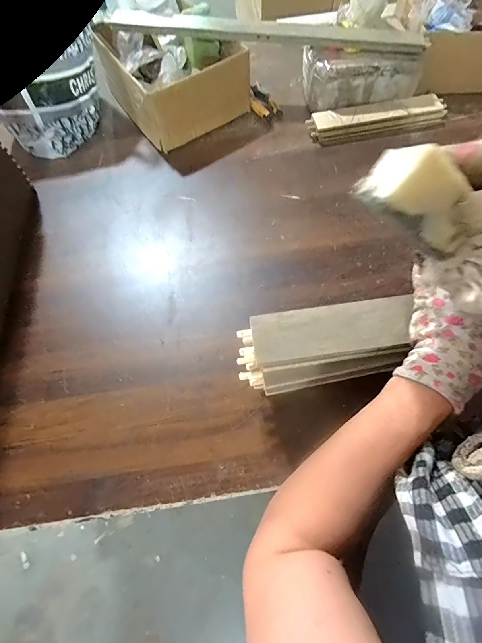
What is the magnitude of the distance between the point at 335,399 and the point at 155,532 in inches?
38.47

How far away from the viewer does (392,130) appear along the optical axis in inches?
26.69

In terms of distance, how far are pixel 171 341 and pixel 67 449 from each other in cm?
21.4

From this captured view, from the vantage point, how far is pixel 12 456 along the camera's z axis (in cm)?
44.8

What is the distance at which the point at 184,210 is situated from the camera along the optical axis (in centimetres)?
62.3

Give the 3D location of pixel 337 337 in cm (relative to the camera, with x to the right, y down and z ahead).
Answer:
(10.3, 1.7, 32.3)

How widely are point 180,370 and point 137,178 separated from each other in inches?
17.32

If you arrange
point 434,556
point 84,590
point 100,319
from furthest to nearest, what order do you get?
point 84,590
point 100,319
point 434,556

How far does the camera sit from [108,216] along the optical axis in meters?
0.619

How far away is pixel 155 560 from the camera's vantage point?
1.037 m

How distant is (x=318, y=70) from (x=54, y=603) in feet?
5.334

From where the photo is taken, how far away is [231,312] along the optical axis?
516 millimetres

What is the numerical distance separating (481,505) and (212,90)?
797 mm

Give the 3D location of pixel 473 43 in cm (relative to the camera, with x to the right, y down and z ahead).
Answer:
(56.1, -66.9, 73.2)

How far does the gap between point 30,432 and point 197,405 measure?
254 millimetres

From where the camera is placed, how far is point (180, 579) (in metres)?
1.033

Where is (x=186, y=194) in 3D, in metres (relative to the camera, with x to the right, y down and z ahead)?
(-0.114, -0.263, 0.638)

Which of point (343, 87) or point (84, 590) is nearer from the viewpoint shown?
point (343, 87)

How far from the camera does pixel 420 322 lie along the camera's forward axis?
30.0 centimetres

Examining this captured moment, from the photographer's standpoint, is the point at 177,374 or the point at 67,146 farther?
the point at 67,146

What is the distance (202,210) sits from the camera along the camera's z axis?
62.3 centimetres

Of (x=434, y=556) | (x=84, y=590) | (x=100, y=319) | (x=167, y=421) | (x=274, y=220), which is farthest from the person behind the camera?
(x=84, y=590)
